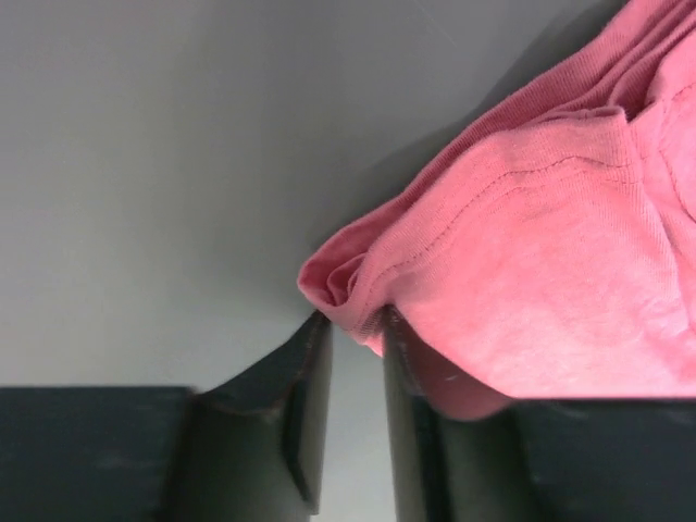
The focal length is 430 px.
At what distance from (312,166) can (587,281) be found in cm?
9.8

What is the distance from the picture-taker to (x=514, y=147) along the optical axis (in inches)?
4.39

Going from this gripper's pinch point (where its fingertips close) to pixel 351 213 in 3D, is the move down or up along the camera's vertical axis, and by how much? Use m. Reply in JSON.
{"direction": "up", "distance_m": 0.034}

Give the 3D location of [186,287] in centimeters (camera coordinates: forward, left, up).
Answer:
(14.2, 5.6, -0.9)

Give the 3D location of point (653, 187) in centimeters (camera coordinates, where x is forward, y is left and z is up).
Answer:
(12.2, -8.7, 2.1)

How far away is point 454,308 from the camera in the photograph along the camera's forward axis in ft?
0.484

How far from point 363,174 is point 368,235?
18 mm

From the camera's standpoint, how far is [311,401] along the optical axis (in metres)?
0.096

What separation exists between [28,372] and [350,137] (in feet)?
0.490

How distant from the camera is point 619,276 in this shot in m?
0.138

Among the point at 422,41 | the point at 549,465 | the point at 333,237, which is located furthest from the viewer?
the point at 333,237

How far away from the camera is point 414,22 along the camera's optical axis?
0.104 m

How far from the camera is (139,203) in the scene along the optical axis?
125 millimetres

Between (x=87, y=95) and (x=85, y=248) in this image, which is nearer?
(x=87, y=95)

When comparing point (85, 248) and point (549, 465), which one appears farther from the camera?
point (85, 248)

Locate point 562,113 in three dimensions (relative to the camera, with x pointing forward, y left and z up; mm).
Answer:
(109, -54, 38)

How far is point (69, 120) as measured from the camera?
4.38 inches

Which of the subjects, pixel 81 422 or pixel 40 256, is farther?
pixel 40 256

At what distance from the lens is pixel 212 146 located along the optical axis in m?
0.118

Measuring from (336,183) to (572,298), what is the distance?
9.1 centimetres

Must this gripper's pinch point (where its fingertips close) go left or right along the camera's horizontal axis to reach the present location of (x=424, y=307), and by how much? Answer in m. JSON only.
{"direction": "right", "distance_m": 0.023}

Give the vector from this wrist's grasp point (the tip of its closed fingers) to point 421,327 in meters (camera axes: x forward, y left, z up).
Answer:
(0.000, -0.023, -0.004)

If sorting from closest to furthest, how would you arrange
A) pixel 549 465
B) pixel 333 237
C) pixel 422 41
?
pixel 549 465
pixel 422 41
pixel 333 237

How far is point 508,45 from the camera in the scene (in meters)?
0.108

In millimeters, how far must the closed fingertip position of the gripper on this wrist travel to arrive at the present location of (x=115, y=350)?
90

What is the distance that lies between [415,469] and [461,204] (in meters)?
0.075
